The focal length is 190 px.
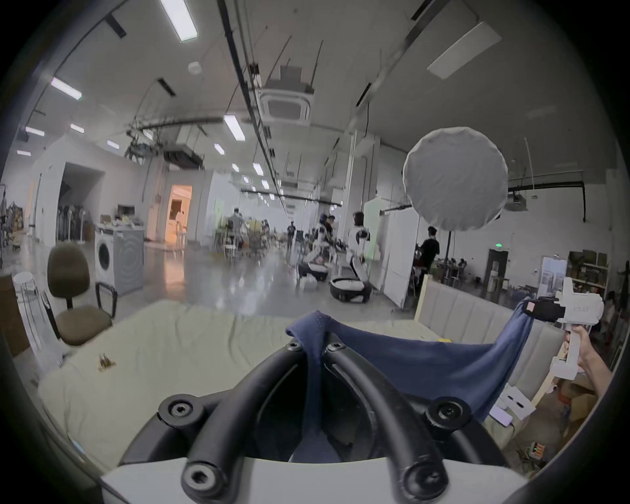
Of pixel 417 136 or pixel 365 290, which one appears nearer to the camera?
pixel 365 290

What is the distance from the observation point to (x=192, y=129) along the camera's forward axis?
5124 millimetres

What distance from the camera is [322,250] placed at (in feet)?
14.27

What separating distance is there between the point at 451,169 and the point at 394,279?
266.1cm

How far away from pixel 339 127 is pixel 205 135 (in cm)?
532.1

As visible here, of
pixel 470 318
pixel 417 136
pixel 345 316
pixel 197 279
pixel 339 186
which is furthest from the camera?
pixel 339 186

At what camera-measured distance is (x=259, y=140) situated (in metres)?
4.79

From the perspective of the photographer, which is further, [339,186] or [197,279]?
[339,186]

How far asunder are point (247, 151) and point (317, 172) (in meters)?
3.29

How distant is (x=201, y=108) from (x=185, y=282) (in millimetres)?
6025

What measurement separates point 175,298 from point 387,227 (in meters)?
4.21

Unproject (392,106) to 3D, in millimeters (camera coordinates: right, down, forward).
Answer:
(2215, -4234, 4004)

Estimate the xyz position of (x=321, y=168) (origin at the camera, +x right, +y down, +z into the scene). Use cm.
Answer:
(27.7, -392.4, 813.1)

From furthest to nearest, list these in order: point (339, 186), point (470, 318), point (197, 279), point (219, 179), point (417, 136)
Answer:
point (339, 186) → point (219, 179) → point (417, 136) → point (197, 279) → point (470, 318)

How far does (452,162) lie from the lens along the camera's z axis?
95.4 centimetres

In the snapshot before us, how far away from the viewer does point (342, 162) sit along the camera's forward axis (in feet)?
23.45

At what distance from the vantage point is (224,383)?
0.52 m

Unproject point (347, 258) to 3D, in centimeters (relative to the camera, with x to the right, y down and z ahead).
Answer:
(56.4, 9.8, 327.1)

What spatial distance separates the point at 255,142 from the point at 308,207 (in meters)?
3.50

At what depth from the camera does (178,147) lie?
4.58 metres

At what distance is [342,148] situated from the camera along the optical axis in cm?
678.5

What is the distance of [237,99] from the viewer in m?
4.08
